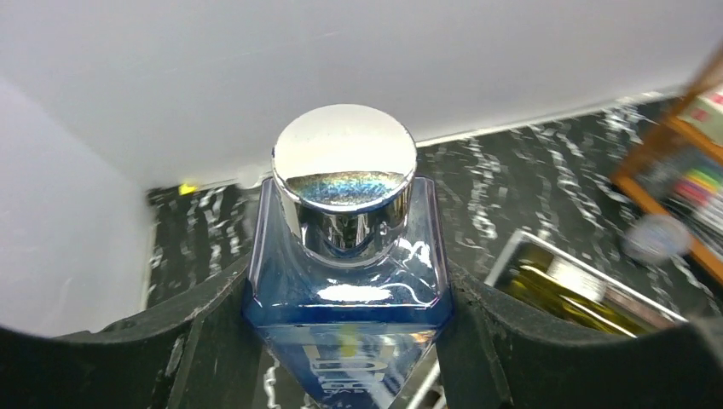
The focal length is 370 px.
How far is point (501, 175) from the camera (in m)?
0.625
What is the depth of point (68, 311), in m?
0.496
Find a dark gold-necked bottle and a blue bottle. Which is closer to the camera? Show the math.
Dark gold-necked bottle: pixel (543, 280), depth ≈ 35.9 cm
Blue bottle: pixel (347, 311), depth ≈ 10.1 cm
Depths: 10.1 < 35.9
Answer: blue bottle
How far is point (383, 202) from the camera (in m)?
0.086
